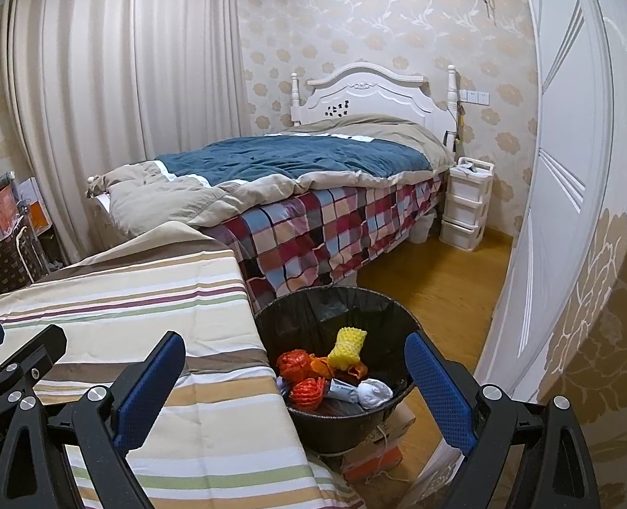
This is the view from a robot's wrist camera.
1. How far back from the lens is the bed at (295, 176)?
Approx. 81.1 cm.
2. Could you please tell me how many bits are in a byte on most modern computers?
Eight bits
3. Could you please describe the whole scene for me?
A bedroom holds a bed with a carved white headboard, a blue and beige cover and a plaid skirt, with pale curtains and floral wallpaper behind it. In front, a black bin holding red, yellow and white items stands beside a surface covered in striped cloth. Two dark gripper fingers with blue pads reach in from the bottom of the view.
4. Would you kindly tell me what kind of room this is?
It is a bedroom with a wood-look floor.
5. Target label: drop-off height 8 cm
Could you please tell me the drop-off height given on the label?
The drop-off height given is 8 cm.
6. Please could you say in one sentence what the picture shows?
The picture shows a gripper's two blue-padded fingers in front of a dark bin with colourful items inside, with a bed in the background.
